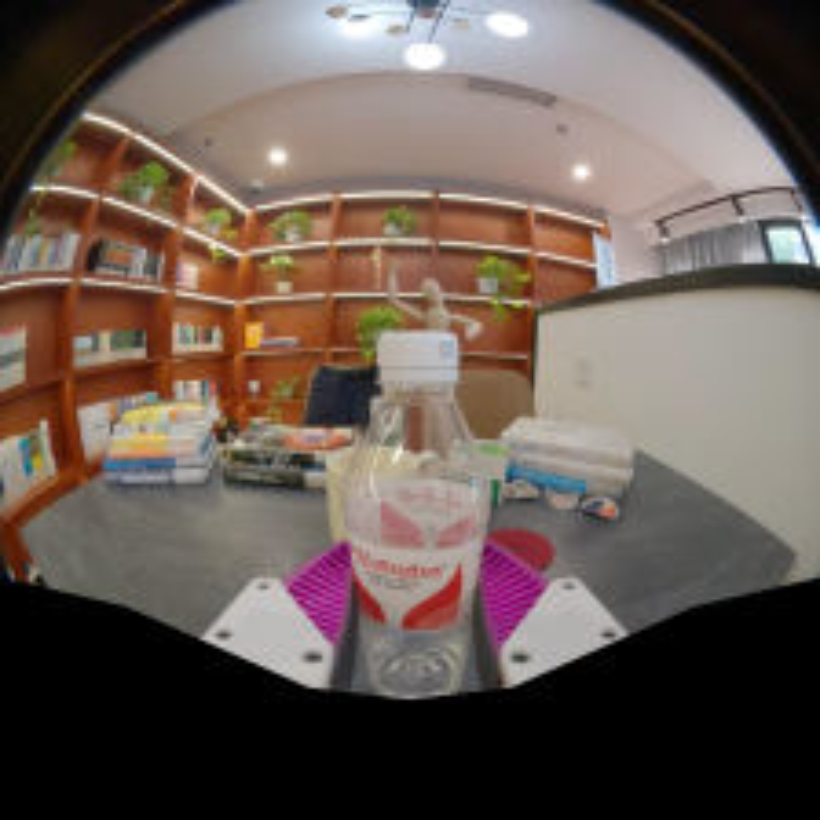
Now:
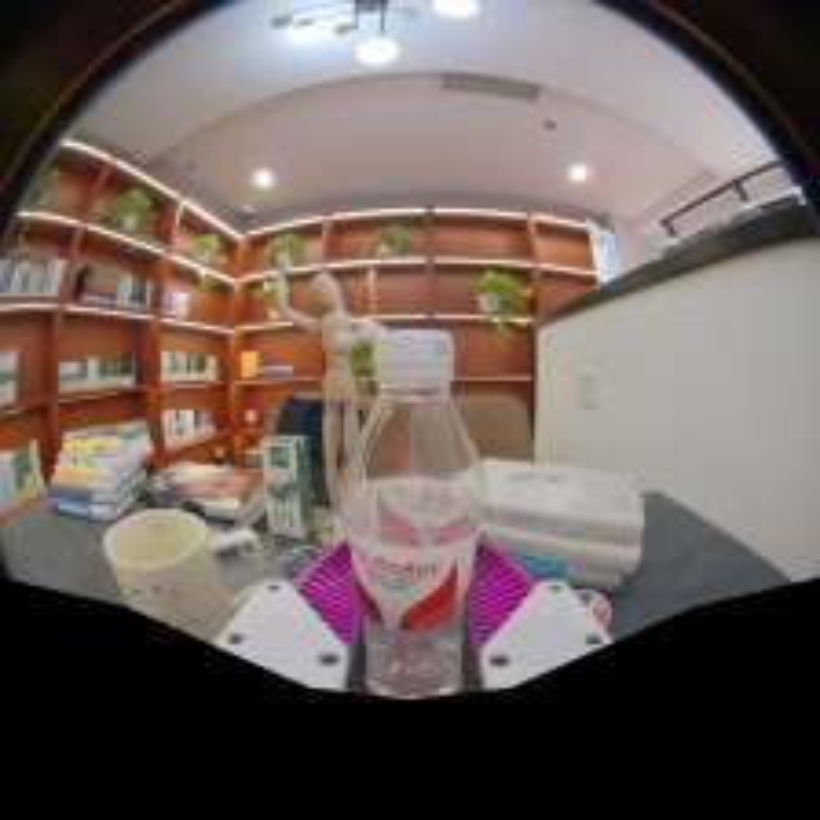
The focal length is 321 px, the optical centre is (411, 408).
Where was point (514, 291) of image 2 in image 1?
[512, 276]
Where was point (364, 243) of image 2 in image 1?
[371, 222]
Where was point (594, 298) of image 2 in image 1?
[595, 298]
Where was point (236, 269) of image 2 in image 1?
[243, 242]
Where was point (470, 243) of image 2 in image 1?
[472, 228]
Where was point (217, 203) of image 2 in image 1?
[228, 178]
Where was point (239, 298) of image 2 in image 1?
[246, 271]
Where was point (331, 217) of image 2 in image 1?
[340, 196]
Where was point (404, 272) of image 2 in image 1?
[409, 252]
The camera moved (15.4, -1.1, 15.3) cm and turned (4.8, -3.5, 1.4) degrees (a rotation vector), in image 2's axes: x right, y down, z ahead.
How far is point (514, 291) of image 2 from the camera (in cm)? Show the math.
In image 1: (512, 276)
Lens distortion: too large to triangulate
Depth ≈ 210.0 cm
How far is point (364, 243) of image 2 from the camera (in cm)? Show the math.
In image 1: (371, 222)
Lens distortion: too large to triangulate
Depth ≈ 229.9 cm
